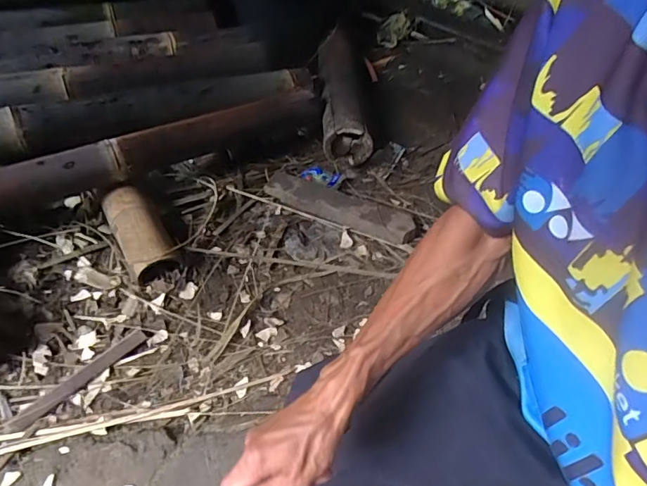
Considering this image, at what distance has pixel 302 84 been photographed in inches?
39.76

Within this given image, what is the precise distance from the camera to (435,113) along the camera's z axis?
1.146m

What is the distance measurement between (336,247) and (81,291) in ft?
1.392

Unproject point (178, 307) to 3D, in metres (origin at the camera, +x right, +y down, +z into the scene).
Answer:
(-0.227, 0.101, 0.753)

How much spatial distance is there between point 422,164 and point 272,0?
515 mm

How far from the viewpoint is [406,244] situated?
34.59 inches

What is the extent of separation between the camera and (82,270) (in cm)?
77.5

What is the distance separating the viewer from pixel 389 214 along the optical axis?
88.0 centimetres

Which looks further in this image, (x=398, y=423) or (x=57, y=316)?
(x=57, y=316)

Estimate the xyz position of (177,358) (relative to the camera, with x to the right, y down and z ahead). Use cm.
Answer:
(-21.5, 16.9, 70.6)

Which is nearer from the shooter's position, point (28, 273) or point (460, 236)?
point (460, 236)

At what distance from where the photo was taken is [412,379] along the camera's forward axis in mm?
489

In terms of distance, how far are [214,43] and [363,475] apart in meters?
0.900

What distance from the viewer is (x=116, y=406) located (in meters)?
0.644

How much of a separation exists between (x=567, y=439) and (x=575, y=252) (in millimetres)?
133

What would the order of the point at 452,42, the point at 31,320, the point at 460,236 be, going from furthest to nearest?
the point at 452,42, the point at 31,320, the point at 460,236

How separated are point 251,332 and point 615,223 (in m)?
0.579

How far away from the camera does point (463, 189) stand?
370 millimetres

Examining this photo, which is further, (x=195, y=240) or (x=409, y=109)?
(x=409, y=109)

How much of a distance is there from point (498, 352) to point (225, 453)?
1.151 ft

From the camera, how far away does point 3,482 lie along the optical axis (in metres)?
0.557

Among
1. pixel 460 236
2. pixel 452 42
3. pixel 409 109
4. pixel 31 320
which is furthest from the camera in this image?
pixel 452 42

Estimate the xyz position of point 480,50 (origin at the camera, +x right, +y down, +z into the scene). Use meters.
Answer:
(0.421, -0.515, 1.285)
